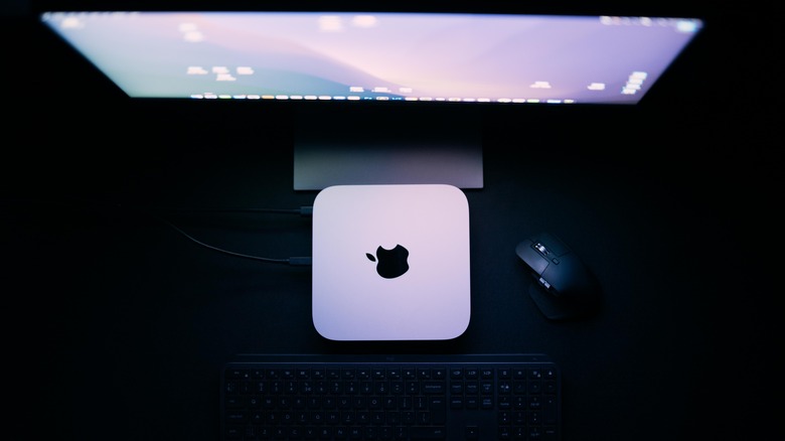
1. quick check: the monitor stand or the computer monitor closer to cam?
the computer monitor
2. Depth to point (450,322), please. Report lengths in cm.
75.5 centimeters
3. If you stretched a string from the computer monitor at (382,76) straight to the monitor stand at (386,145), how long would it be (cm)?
12.2 centimeters
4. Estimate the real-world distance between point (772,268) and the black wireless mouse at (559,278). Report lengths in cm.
27.8 centimeters
